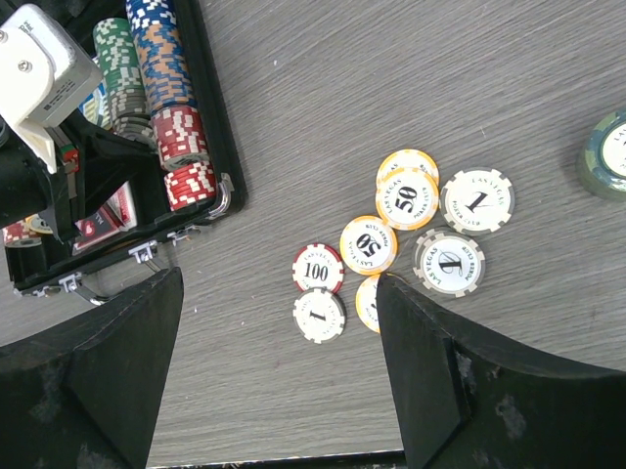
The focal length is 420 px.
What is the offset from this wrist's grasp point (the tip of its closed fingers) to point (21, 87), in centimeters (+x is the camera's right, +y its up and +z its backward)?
(-12.2, 8.6, -3.7)

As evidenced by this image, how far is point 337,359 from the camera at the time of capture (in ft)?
0.986

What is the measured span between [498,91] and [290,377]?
0.238 metres

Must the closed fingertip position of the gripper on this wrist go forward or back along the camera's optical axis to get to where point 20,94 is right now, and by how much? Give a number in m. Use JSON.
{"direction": "forward", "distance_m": 0.038}

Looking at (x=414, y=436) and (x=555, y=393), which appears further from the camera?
(x=414, y=436)

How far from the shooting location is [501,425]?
0.220 ft

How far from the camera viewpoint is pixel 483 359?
77 millimetres

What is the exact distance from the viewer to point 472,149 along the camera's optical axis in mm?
262

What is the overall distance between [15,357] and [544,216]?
0.255 meters

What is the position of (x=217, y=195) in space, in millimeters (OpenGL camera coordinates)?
(-69, 28, -302)

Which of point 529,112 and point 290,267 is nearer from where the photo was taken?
point 529,112

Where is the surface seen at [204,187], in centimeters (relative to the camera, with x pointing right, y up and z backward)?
(-8.0, 3.5, -30.6)

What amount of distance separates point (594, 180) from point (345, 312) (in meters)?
0.163

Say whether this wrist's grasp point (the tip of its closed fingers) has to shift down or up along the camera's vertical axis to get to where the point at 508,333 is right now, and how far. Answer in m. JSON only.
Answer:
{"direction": "down", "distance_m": 0.041}

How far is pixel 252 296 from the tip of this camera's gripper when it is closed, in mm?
189

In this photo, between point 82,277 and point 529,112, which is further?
point 82,277

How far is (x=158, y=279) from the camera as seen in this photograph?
12.9cm

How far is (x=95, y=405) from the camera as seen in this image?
0.082 m

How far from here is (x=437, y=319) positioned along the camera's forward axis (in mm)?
101

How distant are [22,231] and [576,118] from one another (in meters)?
0.471

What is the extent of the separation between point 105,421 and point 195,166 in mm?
241

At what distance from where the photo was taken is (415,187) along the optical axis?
0.271 m

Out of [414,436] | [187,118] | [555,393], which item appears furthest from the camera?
[187,118]

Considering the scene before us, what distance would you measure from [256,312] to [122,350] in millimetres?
236

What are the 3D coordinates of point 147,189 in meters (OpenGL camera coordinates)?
(-0.145, 0.040, -0.359)

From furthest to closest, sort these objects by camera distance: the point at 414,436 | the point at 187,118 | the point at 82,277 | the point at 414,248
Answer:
the point at 82,277 → the point at 187,118 → the point at 414,248 → the point at 414,436

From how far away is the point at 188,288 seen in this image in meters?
0.361
